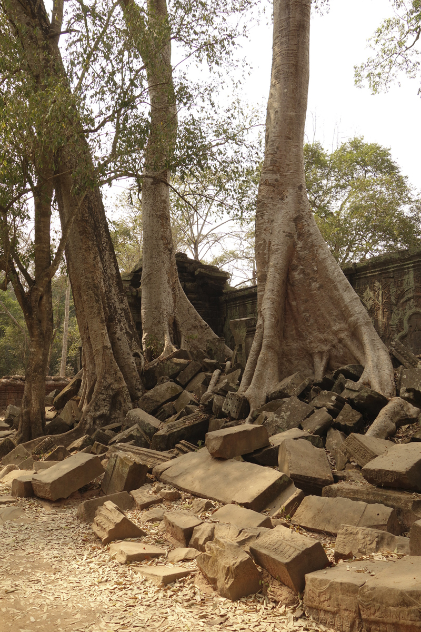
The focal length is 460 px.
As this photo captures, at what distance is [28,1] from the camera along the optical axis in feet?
21.1

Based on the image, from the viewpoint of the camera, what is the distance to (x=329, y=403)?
421 centimetres

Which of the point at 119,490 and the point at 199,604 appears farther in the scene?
the point at 119,490

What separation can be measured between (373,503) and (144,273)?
6.27m

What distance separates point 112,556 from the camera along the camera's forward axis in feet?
8.45

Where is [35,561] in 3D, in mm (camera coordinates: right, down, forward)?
(-1007, 1413, 2625)

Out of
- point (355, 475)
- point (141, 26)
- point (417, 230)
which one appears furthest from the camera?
point (417, 230)

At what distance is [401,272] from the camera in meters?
6.74

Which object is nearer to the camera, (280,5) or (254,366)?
(254,366)

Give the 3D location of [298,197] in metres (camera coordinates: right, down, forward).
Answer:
(1.20, -1.61, 6.20)

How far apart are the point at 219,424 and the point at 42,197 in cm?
384

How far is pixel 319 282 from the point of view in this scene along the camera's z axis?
5.74m

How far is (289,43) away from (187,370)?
4.89 meters

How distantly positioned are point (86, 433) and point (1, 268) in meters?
2.31

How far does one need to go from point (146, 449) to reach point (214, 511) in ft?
4.73

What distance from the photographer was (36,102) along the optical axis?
509 centimetres

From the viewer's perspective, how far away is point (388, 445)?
11.0 ft

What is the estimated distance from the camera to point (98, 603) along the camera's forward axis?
2.06 metres

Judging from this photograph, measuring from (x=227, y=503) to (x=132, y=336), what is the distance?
4.13m

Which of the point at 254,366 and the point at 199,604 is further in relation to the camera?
the point at 254,366

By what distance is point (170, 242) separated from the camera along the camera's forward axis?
331 inches

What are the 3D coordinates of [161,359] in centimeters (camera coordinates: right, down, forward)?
(-77, 68, 712)

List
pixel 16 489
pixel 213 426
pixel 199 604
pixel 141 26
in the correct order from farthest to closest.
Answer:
pixel 141 26
pixel 213 426
pixel 16 489
pixel 199 604
